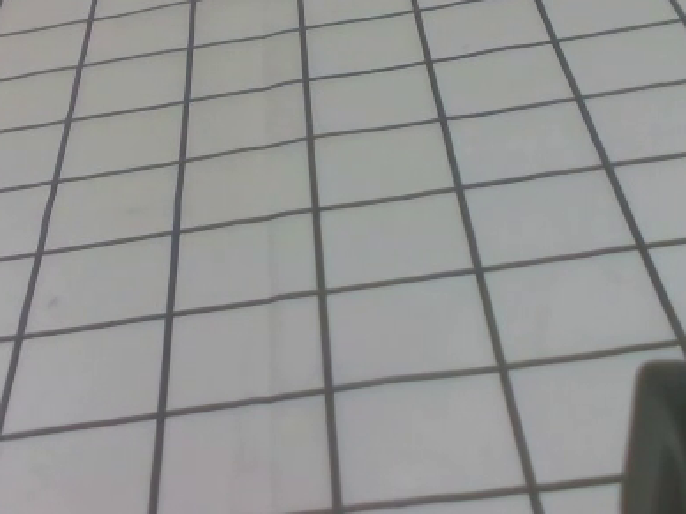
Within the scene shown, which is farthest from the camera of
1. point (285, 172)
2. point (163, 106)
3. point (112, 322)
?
point (163, 106)

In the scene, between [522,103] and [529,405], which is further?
[522,103]

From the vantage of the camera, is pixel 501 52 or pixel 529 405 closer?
pixel 529 405

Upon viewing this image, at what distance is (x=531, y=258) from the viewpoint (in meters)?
0.322

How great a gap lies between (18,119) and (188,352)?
159 mm

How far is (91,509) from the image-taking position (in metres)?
0.279

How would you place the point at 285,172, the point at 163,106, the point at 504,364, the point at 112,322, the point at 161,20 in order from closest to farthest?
the point at 504,364 < the point at 112,322 < the point at 285,172 < the point at 163,106 < the point at 161,20

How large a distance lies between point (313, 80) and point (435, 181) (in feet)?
0.270

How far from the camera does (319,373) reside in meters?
0.301

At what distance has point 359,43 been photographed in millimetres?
424

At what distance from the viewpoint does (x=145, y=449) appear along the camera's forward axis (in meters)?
0.291

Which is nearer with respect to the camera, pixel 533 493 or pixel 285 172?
pixel 533 493

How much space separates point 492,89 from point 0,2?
0.818 ft

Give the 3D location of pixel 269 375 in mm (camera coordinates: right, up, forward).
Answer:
(-21, -34, 304)

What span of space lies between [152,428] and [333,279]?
0.072 m

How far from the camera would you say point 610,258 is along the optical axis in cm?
31.7

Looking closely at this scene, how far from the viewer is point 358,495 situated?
0.269m

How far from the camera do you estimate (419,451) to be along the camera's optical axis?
0.902 ft

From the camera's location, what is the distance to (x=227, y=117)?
40.3cm

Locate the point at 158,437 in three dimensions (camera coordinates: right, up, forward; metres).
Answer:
(-0.051, -0.050, 0.294)

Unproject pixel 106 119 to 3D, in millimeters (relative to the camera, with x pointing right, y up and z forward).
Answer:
(-93, 54, 414)

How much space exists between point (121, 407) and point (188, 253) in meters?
0.065

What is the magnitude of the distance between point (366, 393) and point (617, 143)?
5.06 inches
